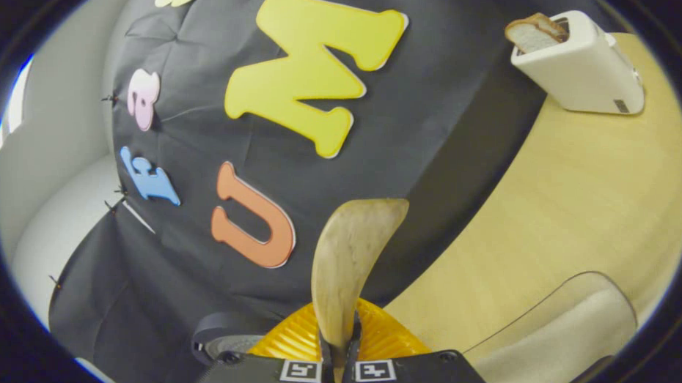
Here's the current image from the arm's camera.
Q: the wooden spoon how wide
Use mm.
A: 24
Q: If I'm looking through this camera, how far away is the wooden spoon? Use mm.
A: 92
